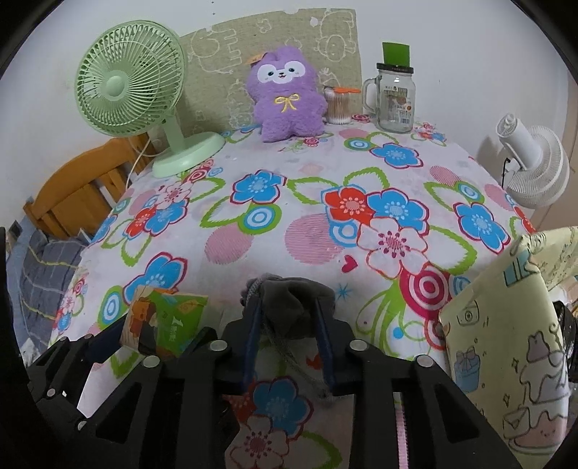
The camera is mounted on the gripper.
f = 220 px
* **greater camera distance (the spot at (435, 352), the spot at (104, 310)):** the spot at (104, 310)
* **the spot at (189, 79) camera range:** 36.9cm
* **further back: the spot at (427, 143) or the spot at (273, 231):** the spot at (427, 143)
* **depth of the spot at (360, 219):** 21.4cm
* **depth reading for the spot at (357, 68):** 36.2cm
